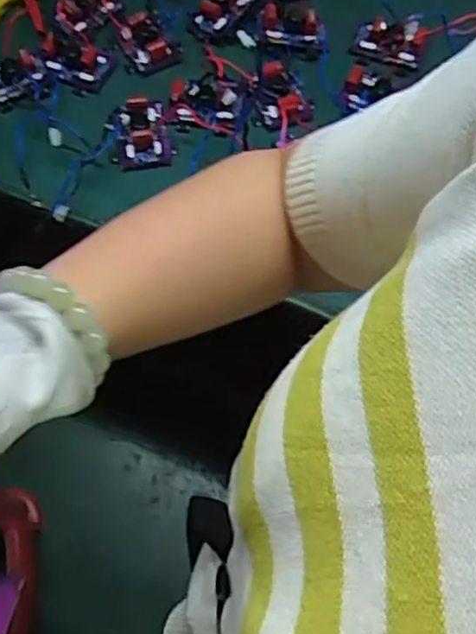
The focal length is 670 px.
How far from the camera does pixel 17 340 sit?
0.255 metres

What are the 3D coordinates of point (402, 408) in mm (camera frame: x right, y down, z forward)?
(56, 31, 236)

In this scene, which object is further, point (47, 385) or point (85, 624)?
point (85, 624)

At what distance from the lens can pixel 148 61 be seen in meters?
0.883

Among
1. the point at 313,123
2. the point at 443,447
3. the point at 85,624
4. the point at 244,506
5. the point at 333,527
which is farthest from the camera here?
the point at 85,624

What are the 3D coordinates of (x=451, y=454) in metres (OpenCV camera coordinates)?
(0.067, 0.043, 0.218)

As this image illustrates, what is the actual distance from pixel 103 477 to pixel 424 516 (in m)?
1.177

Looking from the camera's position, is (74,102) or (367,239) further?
(74,102)

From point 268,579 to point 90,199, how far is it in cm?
61.7

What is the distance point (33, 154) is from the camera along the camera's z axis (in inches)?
32.45

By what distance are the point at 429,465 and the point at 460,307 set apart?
53 mm

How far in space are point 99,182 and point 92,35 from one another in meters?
0.266

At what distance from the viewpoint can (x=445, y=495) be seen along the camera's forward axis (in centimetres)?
21.5

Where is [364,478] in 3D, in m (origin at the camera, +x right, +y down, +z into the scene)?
(0.044, 0.056, 0.239)

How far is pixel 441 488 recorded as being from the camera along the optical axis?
217mm

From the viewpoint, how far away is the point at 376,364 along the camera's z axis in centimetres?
24.8

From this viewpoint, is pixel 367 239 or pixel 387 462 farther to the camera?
pixel 367 239

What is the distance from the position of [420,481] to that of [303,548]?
55 millimetres

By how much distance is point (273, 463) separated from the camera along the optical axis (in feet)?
0.881

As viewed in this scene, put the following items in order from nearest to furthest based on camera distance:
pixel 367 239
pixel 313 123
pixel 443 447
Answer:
pixel 443 447
pixel 367 239
pixel 313 123

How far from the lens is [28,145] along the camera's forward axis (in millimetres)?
831

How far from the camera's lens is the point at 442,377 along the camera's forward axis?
0.747 ft

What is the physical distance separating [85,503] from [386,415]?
45.58 inches
